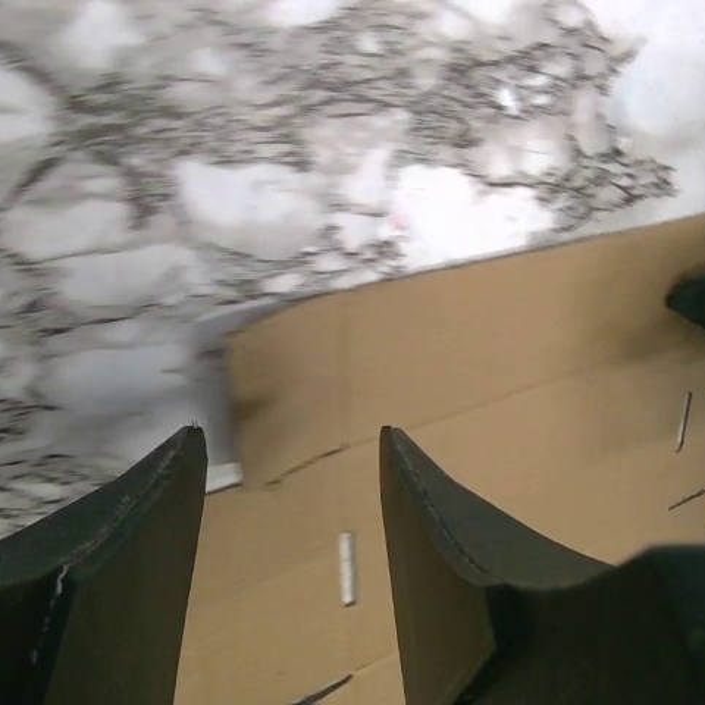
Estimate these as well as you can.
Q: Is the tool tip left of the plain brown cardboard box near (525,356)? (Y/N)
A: Y
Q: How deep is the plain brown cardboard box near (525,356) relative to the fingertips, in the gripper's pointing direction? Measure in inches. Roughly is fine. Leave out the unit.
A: 2
